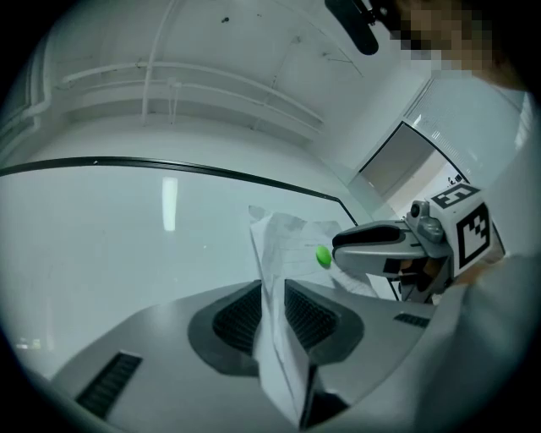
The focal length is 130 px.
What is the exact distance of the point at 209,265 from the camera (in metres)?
0.095

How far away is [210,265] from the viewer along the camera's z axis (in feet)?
0.313

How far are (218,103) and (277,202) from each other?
174.5cm

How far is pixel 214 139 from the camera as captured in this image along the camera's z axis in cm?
101.2

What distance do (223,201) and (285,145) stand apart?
201.8 cm

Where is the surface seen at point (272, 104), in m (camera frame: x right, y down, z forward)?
(0.014, -1.604, 1.478)

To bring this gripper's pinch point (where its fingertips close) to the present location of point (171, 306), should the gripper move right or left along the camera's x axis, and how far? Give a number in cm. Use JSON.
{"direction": "left", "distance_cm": 7.5}

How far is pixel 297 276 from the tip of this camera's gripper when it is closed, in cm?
3.3

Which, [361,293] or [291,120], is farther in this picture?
[291,120]

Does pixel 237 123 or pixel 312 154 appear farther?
pixel 312 154

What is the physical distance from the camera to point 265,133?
1.848 m

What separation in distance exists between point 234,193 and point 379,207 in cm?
125.6

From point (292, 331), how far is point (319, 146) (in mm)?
2400

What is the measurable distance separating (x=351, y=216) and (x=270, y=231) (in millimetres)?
341

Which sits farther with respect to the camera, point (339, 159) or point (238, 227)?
point (339, 159)

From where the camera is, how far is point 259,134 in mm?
1624

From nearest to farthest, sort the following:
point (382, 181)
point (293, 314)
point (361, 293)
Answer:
point (293, 314), point (361, 293), point (382, 181)

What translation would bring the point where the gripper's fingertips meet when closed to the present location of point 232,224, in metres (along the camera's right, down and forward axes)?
(-0.050, -0.045, 0.023)

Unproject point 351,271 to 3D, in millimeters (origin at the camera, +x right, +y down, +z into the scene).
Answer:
(135, 94, 186)

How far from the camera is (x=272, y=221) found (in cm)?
15.9

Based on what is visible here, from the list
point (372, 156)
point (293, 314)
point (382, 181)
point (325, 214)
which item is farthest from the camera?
point (382, 181)

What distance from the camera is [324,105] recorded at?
1.638 metres

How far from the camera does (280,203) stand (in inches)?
8.12

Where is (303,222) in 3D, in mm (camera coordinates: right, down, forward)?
(51, 10, 201)

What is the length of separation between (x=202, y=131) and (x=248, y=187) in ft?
4.373

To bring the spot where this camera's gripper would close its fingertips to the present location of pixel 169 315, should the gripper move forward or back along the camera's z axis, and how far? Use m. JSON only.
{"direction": "back", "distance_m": 0.052}

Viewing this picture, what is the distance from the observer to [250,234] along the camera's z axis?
0.137m
